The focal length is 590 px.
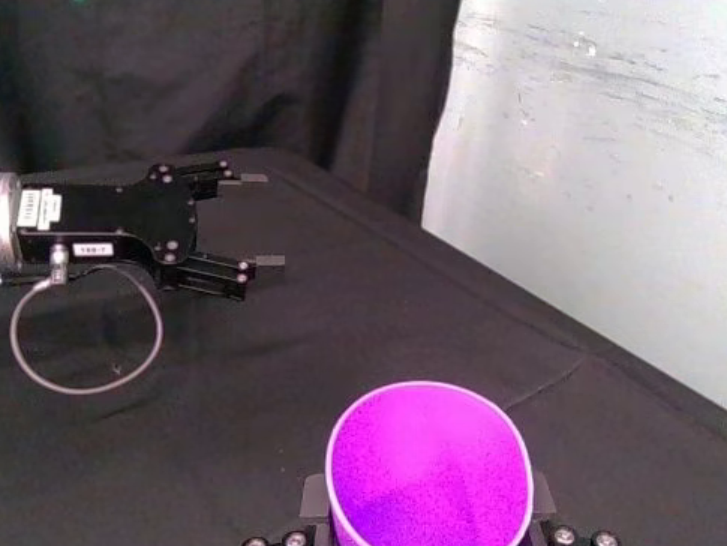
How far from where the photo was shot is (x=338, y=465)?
172 mm

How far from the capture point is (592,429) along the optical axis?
1.309 feet

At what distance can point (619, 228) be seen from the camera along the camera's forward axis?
2.484 feet

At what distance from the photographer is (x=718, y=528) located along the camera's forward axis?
330 millimetres

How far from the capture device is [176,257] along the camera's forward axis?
34.7cm

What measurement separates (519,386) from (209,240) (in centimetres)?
34.2

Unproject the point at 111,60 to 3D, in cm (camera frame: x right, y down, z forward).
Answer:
(-30.8, -25.9, 74.8)

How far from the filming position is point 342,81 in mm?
862

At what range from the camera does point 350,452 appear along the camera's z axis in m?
0.177

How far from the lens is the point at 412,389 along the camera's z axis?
0.585 ft

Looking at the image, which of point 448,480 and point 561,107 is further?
point 561,107

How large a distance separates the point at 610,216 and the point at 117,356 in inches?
24.28

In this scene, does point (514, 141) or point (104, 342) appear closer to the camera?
point (104, 342)

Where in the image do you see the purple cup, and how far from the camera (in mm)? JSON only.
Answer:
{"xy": [426, 480], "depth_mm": 190}

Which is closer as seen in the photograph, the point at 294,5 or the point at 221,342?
the point at 221,342

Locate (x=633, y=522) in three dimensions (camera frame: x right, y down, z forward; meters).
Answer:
(0.159, 0.147, 0.331)

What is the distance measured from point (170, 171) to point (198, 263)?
0.253 feet

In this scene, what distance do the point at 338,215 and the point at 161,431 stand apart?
364mm
